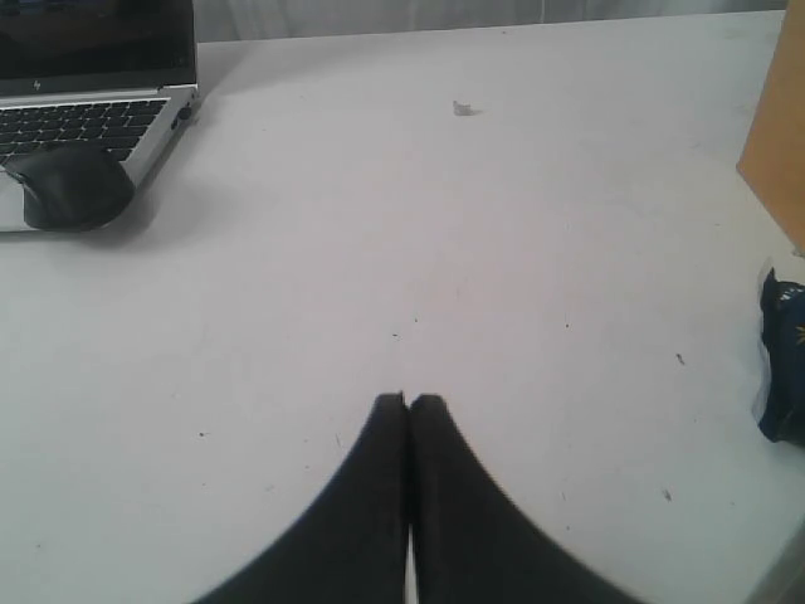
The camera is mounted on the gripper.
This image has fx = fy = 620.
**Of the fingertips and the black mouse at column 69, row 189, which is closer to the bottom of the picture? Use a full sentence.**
The fingertips are closer to the bottom edge than the black mouse at column 69, row 189.

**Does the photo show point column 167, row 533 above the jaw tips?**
No.

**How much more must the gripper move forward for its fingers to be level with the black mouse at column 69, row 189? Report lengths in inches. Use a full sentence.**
In the pointing direction, the distance still to close between the jaws and the black mouse at column 69, row 189 is 10.4 inches.

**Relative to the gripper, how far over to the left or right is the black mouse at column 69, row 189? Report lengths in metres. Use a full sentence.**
Taken left-right from the claw, the black mouse at column 69, row 189 is located 0.198 metres to the left.

